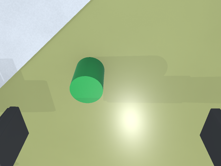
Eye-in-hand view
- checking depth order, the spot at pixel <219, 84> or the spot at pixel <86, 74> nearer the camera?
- The nearer one is the spot at pixel <86, 74>.
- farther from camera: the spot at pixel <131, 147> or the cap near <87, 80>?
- That's the spot at pixel <131, 147>.
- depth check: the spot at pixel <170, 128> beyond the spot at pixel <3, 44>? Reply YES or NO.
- YES
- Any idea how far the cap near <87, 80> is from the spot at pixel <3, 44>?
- About 61 mm, straight-line.
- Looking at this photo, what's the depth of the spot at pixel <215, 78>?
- I'd estimate 130 mm.
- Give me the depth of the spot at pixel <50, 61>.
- About 123 mm from the camera.
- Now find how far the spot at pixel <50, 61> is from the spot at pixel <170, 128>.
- Somewhere around 114 mm.
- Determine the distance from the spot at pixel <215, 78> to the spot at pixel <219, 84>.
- Just about 7 mm.
